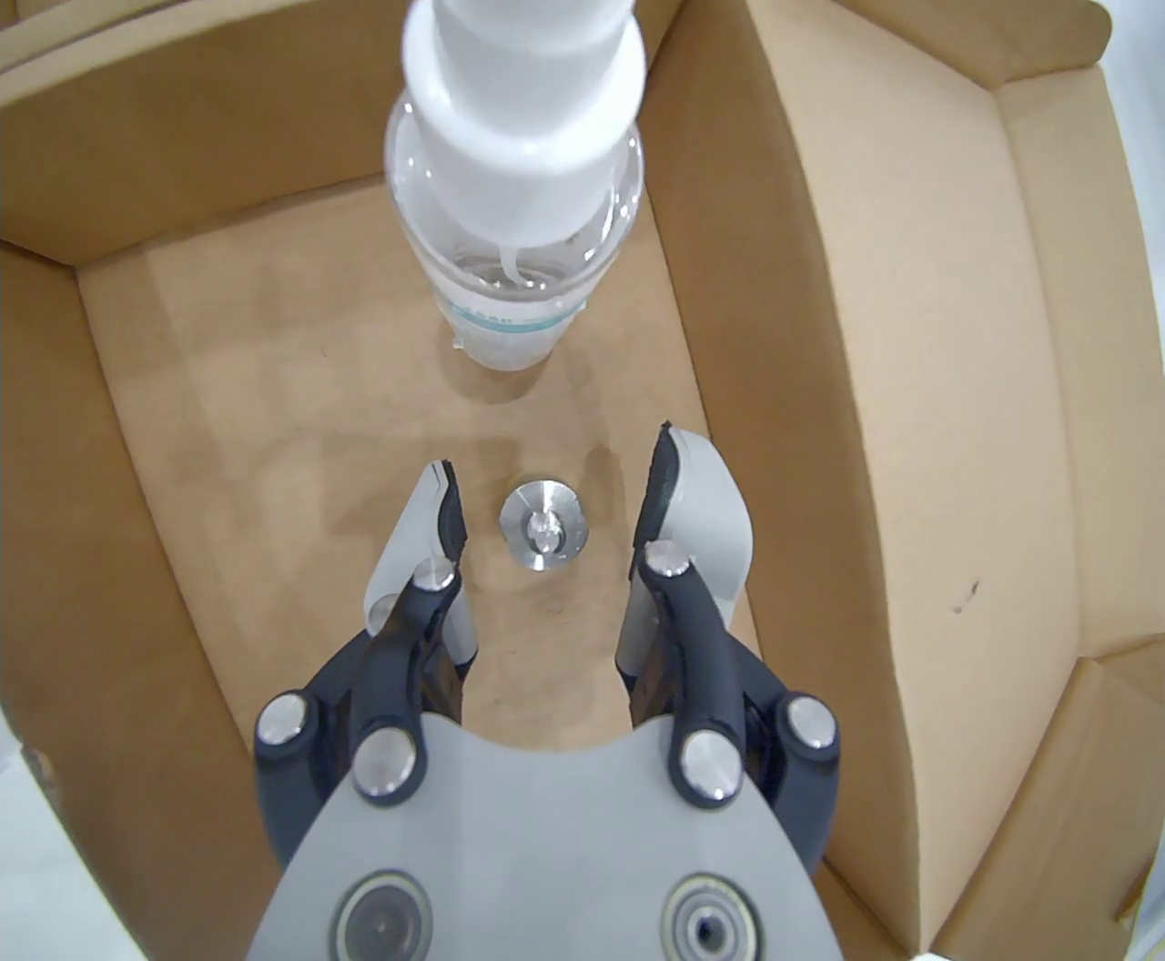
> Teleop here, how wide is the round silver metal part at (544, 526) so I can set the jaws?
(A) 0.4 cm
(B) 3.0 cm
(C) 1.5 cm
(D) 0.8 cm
B
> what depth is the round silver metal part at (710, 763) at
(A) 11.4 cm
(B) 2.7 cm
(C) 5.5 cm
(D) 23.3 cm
C
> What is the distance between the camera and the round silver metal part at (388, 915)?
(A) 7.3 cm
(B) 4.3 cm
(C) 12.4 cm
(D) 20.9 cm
B
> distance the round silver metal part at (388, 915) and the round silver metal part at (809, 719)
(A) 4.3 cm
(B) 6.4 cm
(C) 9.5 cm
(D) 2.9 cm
B
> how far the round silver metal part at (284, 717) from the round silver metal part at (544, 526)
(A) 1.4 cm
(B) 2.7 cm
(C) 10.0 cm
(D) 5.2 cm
C
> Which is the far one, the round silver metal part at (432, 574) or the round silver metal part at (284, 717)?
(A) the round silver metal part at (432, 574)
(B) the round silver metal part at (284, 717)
A
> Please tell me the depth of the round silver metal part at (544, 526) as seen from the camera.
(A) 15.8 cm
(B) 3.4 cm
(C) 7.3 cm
A
